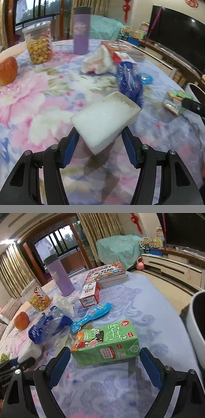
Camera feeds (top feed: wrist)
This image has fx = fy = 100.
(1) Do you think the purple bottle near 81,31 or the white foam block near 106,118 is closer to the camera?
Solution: The white foam block
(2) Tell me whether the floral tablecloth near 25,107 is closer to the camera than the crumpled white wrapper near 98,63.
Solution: Yes
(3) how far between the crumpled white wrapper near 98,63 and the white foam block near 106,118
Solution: About 6.7 in
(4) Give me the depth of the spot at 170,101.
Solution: About 6.2 in
